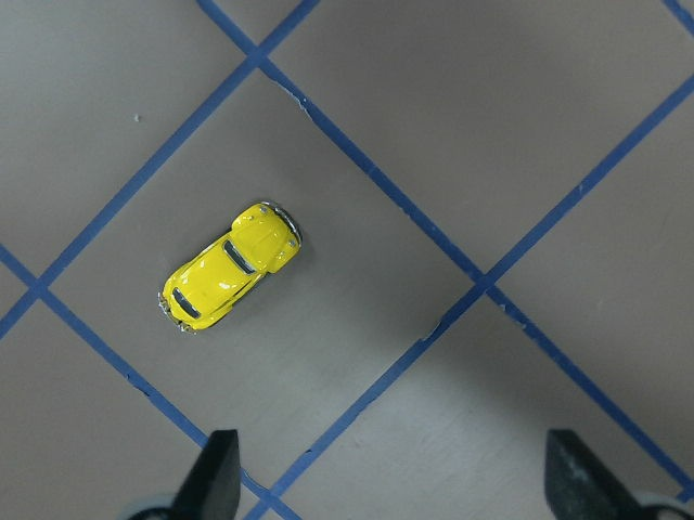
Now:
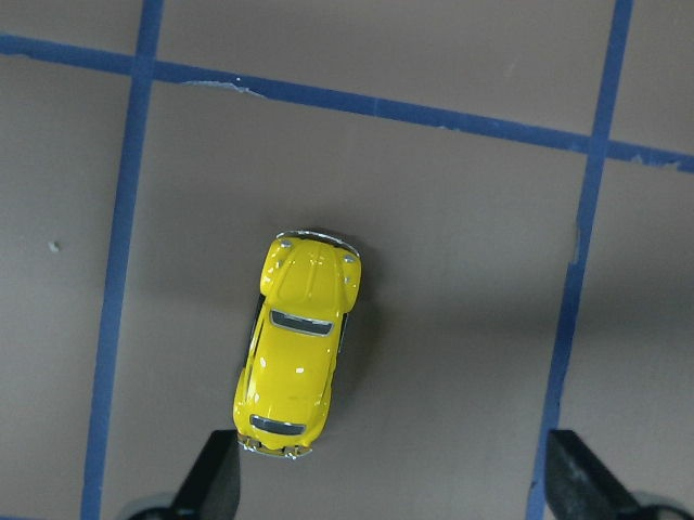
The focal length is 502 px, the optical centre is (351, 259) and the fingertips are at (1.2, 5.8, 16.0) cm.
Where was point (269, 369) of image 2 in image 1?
[202, 270]
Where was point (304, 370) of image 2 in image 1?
[222, 284]
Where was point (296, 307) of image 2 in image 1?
[242, 247]
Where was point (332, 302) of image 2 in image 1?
[264, 259]
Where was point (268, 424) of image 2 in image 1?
[183, 301]
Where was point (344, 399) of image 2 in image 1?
[235, 320]
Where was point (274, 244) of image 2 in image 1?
[257, 205]
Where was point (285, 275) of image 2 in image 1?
[250, 226]
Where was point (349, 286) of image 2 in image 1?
[281, 258]
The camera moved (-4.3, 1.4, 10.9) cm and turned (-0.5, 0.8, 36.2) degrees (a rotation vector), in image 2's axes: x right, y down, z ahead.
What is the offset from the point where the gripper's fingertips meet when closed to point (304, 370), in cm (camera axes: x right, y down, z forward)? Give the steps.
Match in image 1: (222, 284)
Lens distortion: small
Corrected for the turn = (222, 284) rotated by (0.5, -0.8, -36.2) degrees = (254, 354)
Parallax in x = 254 - 304 = -50 px
Pixels from centre = 254 - 351 = -97 px
Depth = (focal length · move right - pixels from centre · move ahead) / parallax = (502 · (-4.3) - (-97) · 10.9) / (-50) = (-2158.6 - (-1057.3)) / (-50) = -1101.3 / (-50) = 22.0 cm
Right of the camera = (x - centre x) · depth / focal length = (304 - 351) · 22.0 / 502 = -2.1 cm
Down from the camera = (y - centre y) · depth / focal length = (370 - 259) · 22.0 / 502 = 4.9 cm
Offset = (right, down, depth) - fingertips = (-2.1, 4.9, 22.0) - (1.2, 5.8, 16.0) = (-3.3, -0.9, 6.0) cm
Between the fingers? no
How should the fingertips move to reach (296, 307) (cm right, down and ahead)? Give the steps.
Match in image 1: (242, 247)
Lens distortion: small
Corrected for the turn = (242, 247) rotated by (0.5, -0.8, -36.2) degrees = (248, 312)
Parallax in x = 248 - 296 = -48 px
Pixels from centre = 248 - 351 = -103 px
Depth = (focal length · move right - pixels from centre · move ahead) / parallax = (502 · (-4.3) - (-103) · 10.9) / (-48) = (-2158.6 - (-1122.7)) / (-48) = -1035.9 / (-48) = 21.6 cm
Right of the camera = (x - centre x) · depth / focal length = (296 - 351) · 21.6 / 502 = -2.4 cm
Down from the camera = (y - centre y) · depth / focal length = (307 - 259) · 21.6 / 502 = 2.1 cm
Offset = (right, down, depth) - fingertips = (-2.4, 2.1, 21.6) - (1.2, 5.8, 16.0) = (-3.6, -3.7, 5.6) cm
Between the fingers? no
